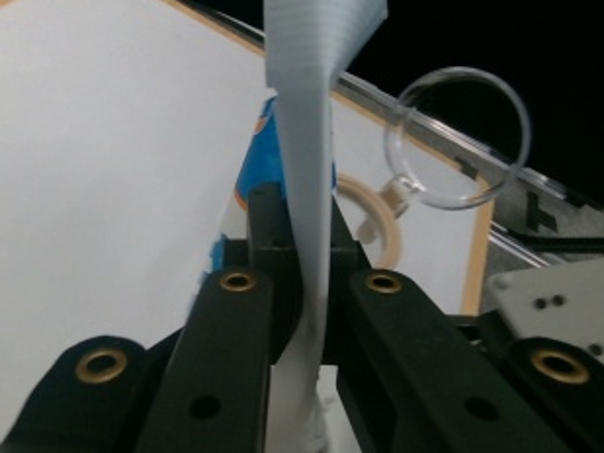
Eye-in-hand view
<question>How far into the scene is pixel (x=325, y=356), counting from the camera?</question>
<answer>Roughly 90 millimeters.</answer>
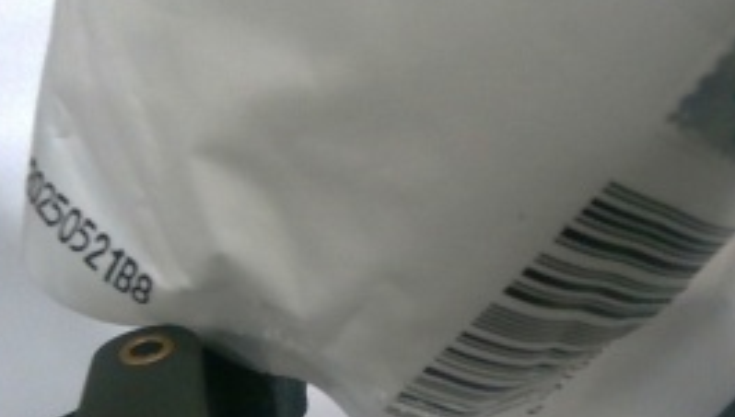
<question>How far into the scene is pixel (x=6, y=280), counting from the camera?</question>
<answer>Roughly 169 millimeters.</answer>
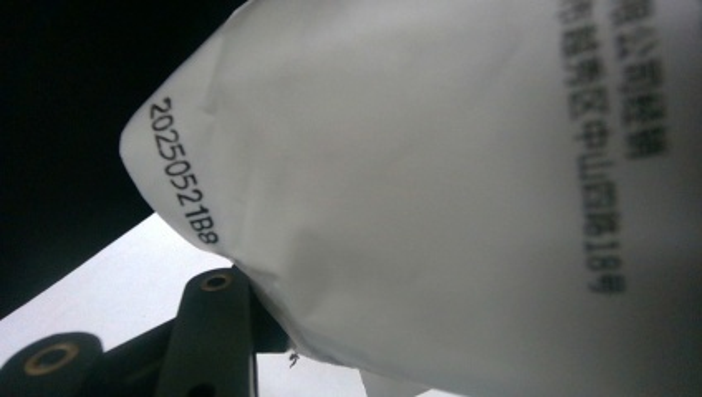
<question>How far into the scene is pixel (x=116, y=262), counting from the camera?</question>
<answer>Roughly 318 millimeters.</answer>
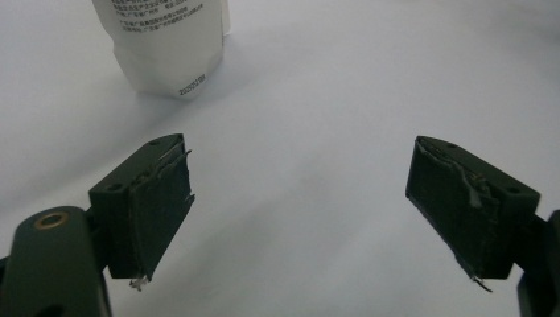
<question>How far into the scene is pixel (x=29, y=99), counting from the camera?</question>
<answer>Roughly 166 millimeters.</answer>
